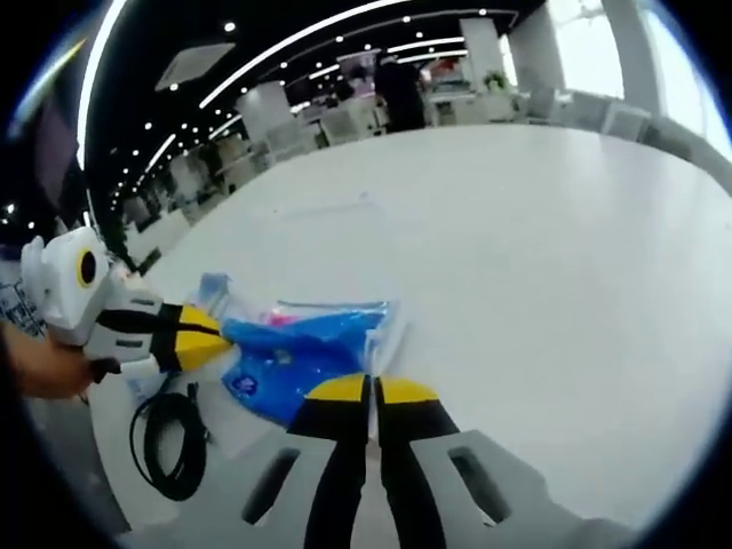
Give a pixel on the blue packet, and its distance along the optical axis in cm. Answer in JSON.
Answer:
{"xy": [301, 349], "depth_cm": 15.5}

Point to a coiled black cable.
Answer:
(167,439)

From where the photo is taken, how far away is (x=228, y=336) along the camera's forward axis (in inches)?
6.09

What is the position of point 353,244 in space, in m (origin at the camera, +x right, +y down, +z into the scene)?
(-0.020, -0.030, 0.278)

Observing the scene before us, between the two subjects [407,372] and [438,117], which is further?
[438,117]

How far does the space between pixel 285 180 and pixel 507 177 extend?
2.017 feet

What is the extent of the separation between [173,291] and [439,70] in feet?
18.557

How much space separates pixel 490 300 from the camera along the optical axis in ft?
0.547

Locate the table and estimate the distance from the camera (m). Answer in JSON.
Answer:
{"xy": [516, 229], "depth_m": 0.218}

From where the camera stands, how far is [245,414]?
0.469ft

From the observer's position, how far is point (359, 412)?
0.077 meters

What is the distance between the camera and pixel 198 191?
13.630ft

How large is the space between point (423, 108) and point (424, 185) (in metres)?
2.306

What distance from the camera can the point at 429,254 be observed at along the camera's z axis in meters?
0.227

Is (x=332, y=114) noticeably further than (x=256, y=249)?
Yes

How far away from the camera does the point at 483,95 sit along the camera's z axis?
78.95 inches

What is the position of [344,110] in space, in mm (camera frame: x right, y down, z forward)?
(-274, -1663, 2124)

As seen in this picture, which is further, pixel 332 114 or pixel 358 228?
pixel 332 114

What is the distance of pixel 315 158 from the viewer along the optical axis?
834 mm

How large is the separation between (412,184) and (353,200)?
0.098m
